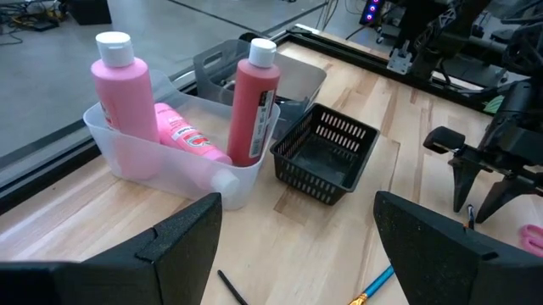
depth of point <64, 80>
[inches]
Around 73.4in
Now find how far point <338, 37> is from point <528, 128>. [inches]
Around 22.9in
Depth to point <22, 220>, please. [inches]
Around 10.6in
If I'm looking through this camera, how far away is point <338, 37> in inches?
Around 32.0in
Give me the range from the camera to point <276, 202>. [inches]
Around 13.5in
What's the camera's distance to point <528, 128> in inches?
Around 13.5in
Determine whether point <96, 84> is located at a distance greater than 20in from the camera. Answer yes or no.
No
What's the distance to point <64, 28> from the camera position in inches?
Around 94.0in
